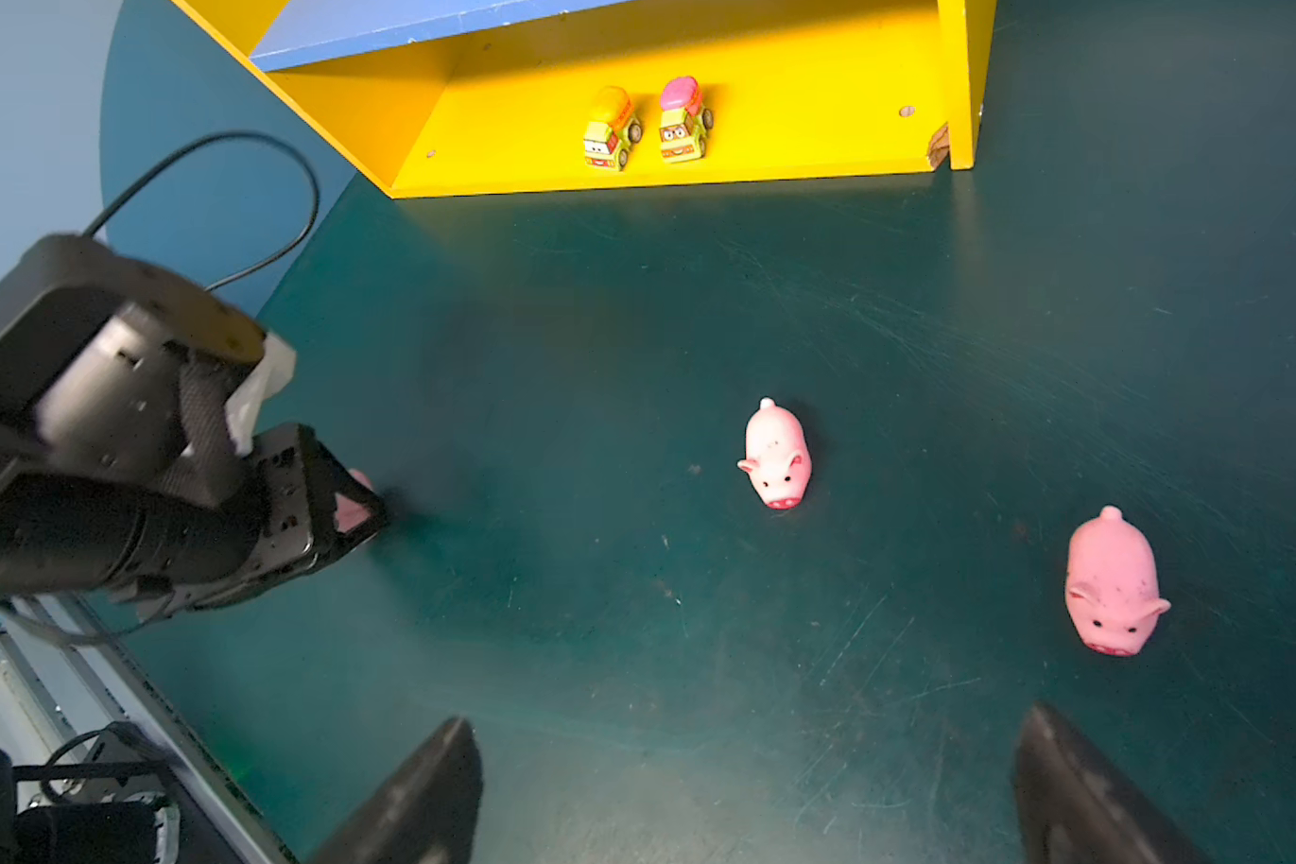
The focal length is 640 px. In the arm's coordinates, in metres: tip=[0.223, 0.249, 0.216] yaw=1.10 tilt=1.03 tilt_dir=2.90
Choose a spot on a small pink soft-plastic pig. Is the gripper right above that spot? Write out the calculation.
Small pink soft-plastic pig: at (1113, 601)
Spot straight below the gripper: (905, 783)
Gap right in the image: about 0.088 m
Gap up in the image: about 0.057 m
Image right, in the arm's axes = (cos(yaw), sin(yaw)) = (cos(1.10), sin(1.10)) = (0.454, 0.891)
Image up, in the arm's axes = (-sin(yaw), cos(yaw)) = (-0.891, 0.454)
Move = gap right * image right + gap up * image up = 0.088 * (0.454, 0.891) + 0.057 * (-0.891, 0.454) = (-0.011, 0.104) m
Target = tip + move = (0.223, 0.249) + (-0.011, 0.104) = (0.212, 0.353) m
Distance to move = sqrt((-0.011)^2 + 0.104^2) = 0.105 m
Lined up (within 0.02 m)? 0.105 >= 0.02, so no
